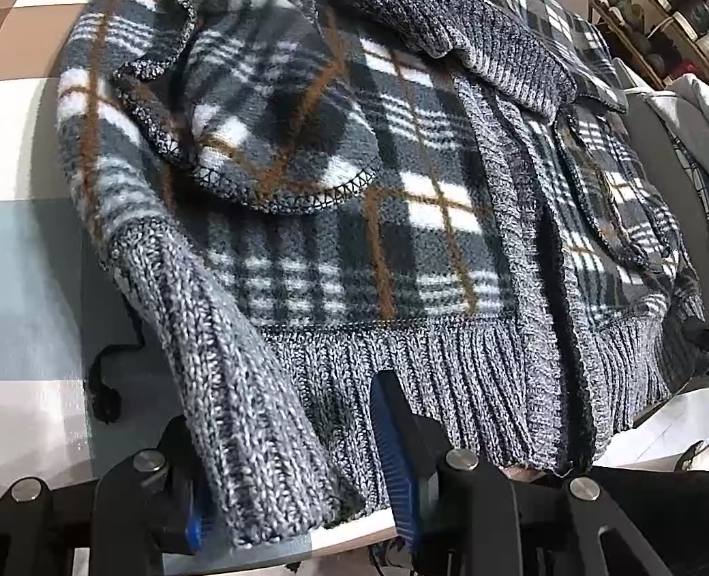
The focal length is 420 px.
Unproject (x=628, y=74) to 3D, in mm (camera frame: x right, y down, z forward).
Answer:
(362, -266, 402)

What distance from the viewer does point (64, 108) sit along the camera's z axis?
9.8 centimetres

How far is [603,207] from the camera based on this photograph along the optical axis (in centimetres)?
26.1

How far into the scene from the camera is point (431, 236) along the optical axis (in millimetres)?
169

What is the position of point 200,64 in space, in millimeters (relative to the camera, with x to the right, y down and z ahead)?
(-54, -81, 128)

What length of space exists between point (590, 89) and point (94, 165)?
0.357m

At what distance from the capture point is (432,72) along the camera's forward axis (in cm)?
22.2

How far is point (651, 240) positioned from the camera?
0.881 ft

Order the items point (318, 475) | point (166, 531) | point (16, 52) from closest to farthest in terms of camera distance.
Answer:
point (166, 531)
point (318, 475)
point (16, 52)

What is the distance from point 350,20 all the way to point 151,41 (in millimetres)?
125

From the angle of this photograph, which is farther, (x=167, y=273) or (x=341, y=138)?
(x=341, y=138)

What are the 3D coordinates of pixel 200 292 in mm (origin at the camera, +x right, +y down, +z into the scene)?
(-35, 1, 90)

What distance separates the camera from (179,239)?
0.094 m

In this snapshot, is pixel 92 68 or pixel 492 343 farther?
pixel 492 343

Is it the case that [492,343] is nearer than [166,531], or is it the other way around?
[166,531]

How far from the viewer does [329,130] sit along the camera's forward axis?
13.4cm

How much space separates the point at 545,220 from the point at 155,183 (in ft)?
0.608

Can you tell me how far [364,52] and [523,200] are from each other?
116 millimetres

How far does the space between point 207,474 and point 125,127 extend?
0.338 feet

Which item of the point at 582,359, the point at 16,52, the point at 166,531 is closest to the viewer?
the point at 166,531

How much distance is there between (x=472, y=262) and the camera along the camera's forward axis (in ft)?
0.577

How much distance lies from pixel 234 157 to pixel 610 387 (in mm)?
220

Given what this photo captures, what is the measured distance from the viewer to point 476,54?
219 millimetres
